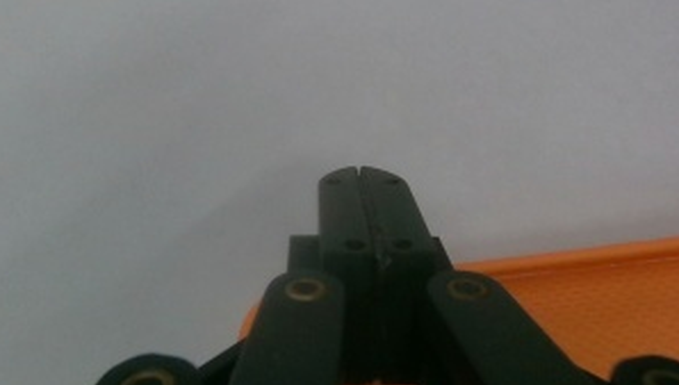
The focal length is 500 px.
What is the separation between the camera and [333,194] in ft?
0.304

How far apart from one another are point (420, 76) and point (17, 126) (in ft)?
0.374

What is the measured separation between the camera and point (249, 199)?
0.127 m

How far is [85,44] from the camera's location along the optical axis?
141 millimetres

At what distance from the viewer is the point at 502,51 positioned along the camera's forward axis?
0.496 feet

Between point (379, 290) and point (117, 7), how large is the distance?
0.125 m

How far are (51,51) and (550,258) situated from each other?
0.143 m

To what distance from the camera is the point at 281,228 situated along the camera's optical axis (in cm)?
12.5

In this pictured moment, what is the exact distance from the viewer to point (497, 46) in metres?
0.152

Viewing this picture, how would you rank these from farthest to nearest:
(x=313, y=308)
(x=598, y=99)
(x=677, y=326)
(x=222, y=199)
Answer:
1. (x=598, y=99)
2. (x=222, y=199)
3. (x=677, y=326)
4. (x=313, y=308)

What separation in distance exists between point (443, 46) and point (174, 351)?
0.113m

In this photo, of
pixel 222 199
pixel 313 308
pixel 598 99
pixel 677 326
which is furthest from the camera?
pixel 598 99

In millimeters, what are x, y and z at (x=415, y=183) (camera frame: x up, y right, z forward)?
(2, 20, 132)

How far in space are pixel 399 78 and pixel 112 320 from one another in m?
0.100

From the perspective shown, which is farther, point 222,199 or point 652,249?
point 222,199

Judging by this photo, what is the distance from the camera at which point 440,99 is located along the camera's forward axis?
0.469ft

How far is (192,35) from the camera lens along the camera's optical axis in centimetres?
14.5

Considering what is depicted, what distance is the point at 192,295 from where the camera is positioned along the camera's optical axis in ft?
0.384

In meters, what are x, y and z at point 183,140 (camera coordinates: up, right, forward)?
(0.014, -0.042, 0.132)

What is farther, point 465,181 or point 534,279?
point 465,181

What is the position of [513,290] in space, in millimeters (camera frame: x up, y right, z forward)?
(-20, 35, 103)

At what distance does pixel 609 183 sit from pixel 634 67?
4.2 centimetres

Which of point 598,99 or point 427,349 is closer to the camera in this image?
point 427,349
